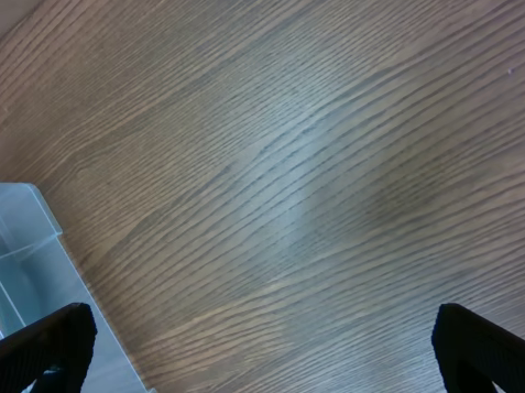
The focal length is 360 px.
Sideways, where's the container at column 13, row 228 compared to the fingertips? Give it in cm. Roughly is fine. Approximately 29 centimeters to the left.
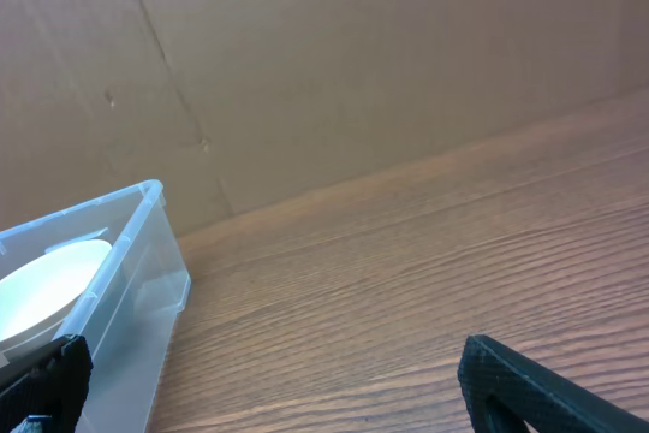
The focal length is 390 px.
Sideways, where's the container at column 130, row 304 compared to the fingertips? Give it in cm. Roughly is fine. Approximately 12 centimeters to the left.
